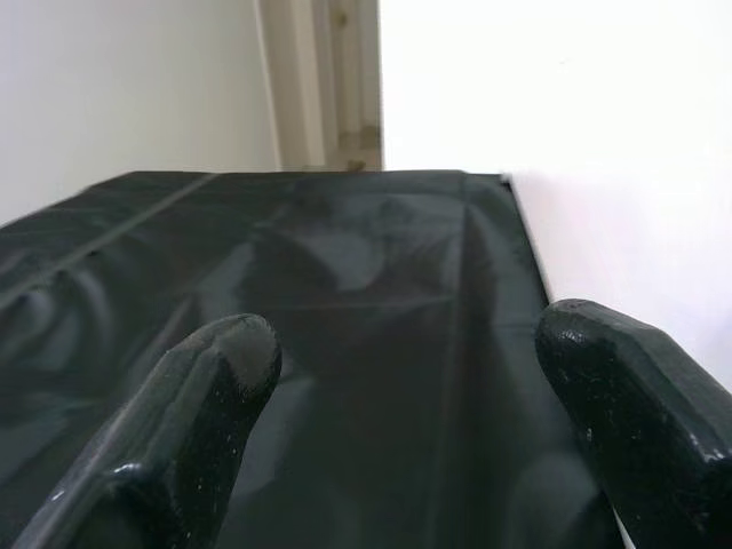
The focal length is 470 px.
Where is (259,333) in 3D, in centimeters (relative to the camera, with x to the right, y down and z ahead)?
(-2.2, 1.2, 9.1)

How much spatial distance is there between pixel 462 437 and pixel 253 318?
0.117m

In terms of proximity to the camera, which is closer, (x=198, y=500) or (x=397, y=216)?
(x=198, y=500)

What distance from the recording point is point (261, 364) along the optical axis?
0.287 feet

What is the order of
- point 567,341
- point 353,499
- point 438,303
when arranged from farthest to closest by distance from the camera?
point 438,303
point 353,499
point 567,341

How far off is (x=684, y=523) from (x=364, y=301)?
199 mm

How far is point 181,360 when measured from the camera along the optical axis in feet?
0.236

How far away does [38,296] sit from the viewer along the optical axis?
0.862ft

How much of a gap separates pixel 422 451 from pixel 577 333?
0.107 m

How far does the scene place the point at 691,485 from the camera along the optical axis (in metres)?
0.059

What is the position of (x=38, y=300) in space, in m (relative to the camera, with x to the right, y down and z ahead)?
(-0.189, 0.015, 0.261)

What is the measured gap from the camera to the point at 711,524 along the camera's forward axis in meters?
0.056

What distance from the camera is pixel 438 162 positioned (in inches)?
21.10

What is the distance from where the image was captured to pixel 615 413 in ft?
0.241

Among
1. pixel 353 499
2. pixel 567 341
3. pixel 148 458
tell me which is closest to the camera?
pixel 148 458

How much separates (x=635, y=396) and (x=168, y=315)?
0.229 metres

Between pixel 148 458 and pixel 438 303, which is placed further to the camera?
pixel 438 303

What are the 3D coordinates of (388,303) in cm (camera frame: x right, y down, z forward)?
(0.9, 1.6, 25.1)

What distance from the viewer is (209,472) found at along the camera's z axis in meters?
0.067

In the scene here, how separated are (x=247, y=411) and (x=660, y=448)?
64mm

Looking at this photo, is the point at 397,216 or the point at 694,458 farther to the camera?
the point at 397,216

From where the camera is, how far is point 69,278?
0.911ft

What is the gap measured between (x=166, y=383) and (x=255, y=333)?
24 mm
